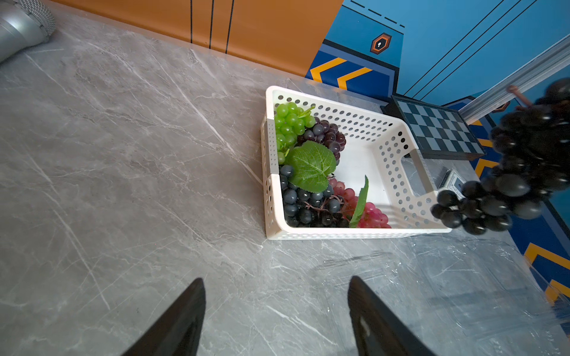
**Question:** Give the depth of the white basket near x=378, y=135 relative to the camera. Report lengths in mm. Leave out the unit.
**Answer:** 428

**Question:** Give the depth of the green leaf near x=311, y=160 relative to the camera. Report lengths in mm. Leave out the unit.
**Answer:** 286

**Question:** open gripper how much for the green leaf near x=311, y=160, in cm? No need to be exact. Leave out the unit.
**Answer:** 6

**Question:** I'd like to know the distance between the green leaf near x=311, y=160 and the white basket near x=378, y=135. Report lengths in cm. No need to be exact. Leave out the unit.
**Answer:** 23

